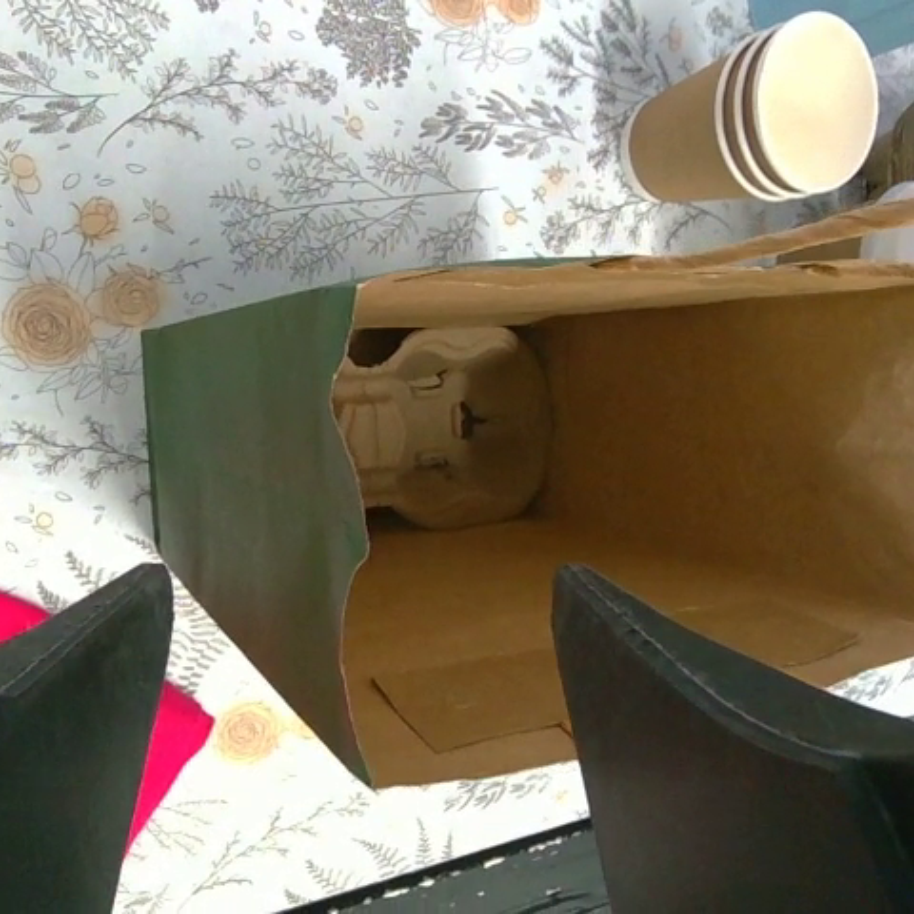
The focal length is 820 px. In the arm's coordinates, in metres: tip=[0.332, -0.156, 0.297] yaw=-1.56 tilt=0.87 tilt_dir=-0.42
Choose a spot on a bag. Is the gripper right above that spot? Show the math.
Bag: at (762, 417)
Spot straight below the gripper: (319, 546)
Error right in the picture ≈ 0.205 m
Error up in the picture ≈ 0.021 m
Picture right, in the arm's axes = (cos(yaw), sin(yaw)) = (cos(-1.56), sin(-1.56)) = (0.011, -1.000)
Picture up, in the arm's axes = (-sin(yaw), cos(yaw)) = (1.000, 0.011)
Move = error right × picture right + error up × picture up = 0.205 × (0.011, -1.000) + 0.021 × (1.000, 0.011) = (0.023, -0.205) m
New position = tip + move = (0.332, -0.156) + (0.023, -0.205) = (0.355, -0.361) m
Distance to move = √(0.023² + (-0.205)²) = 0.206 m
Lined up (within 0.02 m)? 0.206 ≥ 0.02, so no
